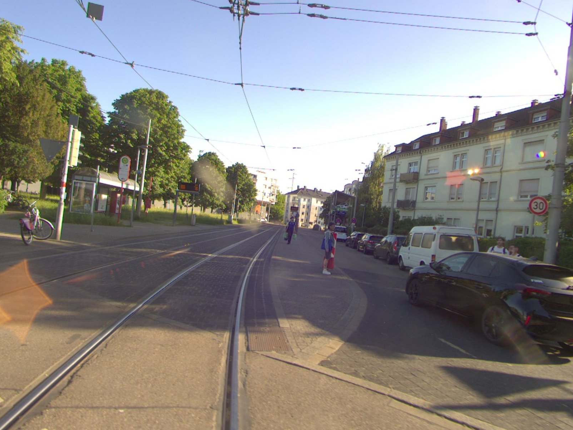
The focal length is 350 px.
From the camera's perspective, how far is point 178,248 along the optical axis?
1424 centimetres

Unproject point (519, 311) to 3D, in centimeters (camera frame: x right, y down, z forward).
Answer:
(357, 141, 531)

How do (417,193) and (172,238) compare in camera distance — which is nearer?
(172,238)

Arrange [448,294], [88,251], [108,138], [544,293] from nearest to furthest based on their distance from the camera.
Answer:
[544,293] → [448,294] → [88,251] → [108,138]

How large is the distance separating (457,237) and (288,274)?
7427mm

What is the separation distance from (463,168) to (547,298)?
145 feet

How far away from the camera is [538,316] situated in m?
5.15

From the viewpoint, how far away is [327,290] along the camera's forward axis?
27.9 feet

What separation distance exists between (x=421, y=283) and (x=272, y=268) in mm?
4699

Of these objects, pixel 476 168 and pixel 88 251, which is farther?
pixel 476 168

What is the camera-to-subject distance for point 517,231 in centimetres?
3422

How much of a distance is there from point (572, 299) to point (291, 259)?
32.6 ft

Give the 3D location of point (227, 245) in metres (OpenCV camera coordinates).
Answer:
(-3.00, 1.52, 18.12)

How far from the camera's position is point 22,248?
9.23m

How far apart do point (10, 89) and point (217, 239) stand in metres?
15.7

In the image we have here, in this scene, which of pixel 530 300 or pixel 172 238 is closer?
pixel 530 300

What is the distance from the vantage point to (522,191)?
34.0 metres

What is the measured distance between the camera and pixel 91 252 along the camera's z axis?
1027 cm

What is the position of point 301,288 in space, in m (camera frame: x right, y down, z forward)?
(0.36, 1.68, 8.30)

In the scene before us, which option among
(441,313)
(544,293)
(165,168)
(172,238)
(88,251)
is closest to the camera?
(544,293)

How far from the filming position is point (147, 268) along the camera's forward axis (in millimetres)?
8641

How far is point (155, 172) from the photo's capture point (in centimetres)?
3834

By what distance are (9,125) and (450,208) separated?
42.8 metres
